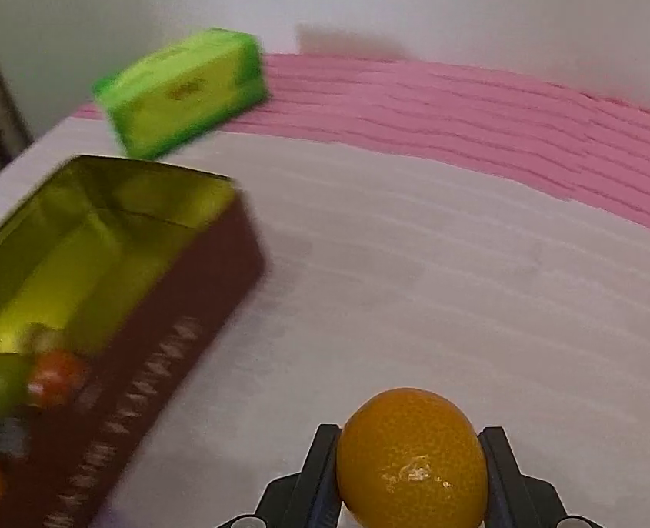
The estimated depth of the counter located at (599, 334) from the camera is 7 in.
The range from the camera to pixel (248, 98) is 15 in.
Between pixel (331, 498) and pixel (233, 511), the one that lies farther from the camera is pixel (233, 511).
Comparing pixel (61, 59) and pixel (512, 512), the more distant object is pixel (61, 59).
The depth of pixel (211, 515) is 6 in.
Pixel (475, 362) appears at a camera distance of 7 in.
